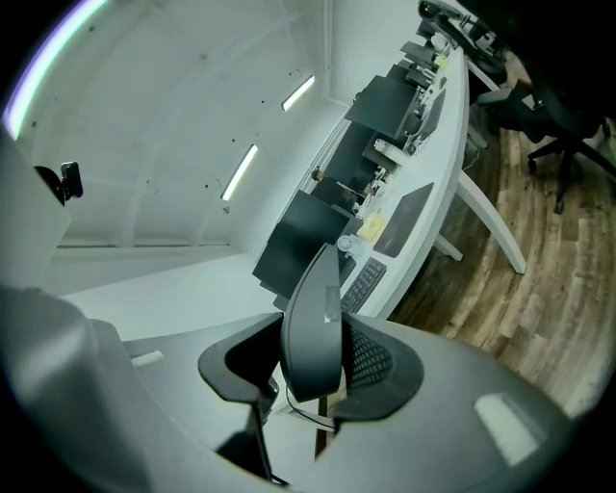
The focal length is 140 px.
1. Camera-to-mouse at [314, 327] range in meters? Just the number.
0.08
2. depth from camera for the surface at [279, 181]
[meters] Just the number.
3.63
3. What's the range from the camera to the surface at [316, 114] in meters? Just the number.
3.33
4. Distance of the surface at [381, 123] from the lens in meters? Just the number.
0.62
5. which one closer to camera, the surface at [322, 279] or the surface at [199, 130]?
surface at [322, 279]
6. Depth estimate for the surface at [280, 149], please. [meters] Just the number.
3.54
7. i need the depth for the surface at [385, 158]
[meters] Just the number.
0.82
